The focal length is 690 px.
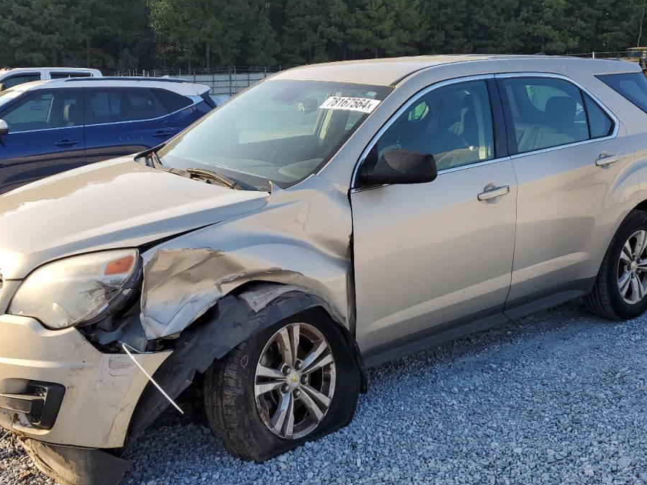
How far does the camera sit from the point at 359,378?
11.6 ft

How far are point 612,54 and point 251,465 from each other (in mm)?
60760

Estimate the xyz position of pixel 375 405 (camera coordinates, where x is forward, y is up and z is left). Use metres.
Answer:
(3.87, -0.92, -0.29)

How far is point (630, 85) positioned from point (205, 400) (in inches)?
158

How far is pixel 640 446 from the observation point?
3479 mm

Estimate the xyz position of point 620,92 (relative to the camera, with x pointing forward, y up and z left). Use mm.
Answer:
(5137, 1084, -2154)

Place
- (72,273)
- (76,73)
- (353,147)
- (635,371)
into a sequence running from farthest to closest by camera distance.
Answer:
(76,73) → (635,371) → (353,147) → (72,273)

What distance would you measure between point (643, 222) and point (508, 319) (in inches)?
62.4

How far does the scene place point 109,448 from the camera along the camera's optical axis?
113 inches

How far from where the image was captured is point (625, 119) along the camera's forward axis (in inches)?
199

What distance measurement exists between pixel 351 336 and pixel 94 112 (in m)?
6.36

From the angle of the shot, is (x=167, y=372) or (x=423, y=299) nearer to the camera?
(x=167, y=372)

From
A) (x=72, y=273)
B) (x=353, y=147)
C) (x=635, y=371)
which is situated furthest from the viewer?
(x=635, y=371)

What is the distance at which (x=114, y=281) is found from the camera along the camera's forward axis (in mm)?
2858

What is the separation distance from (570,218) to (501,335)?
0.98 metres

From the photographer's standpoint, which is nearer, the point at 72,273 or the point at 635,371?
the point at 72,273

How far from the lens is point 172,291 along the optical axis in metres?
2.92

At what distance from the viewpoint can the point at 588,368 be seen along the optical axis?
4412 millimetres

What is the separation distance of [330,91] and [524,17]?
6962cm

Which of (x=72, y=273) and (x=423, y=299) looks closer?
(x=72, y=273)

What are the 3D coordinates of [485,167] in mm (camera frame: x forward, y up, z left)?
(4092, 438, -944)

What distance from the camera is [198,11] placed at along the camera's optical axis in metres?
57.2

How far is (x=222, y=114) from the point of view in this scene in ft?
14.9
